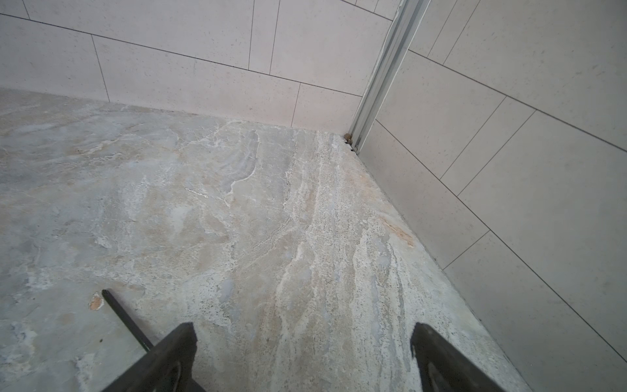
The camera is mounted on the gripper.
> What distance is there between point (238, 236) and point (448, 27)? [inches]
about 16.0 inches
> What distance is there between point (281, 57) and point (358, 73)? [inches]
about 6.2 inches
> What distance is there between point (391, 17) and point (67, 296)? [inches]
about 21.6 inches
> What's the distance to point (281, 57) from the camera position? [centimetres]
about 38.2 centimetres
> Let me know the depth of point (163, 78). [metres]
about 0.350 metres
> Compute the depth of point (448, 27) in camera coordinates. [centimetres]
about 32.6 centimetres
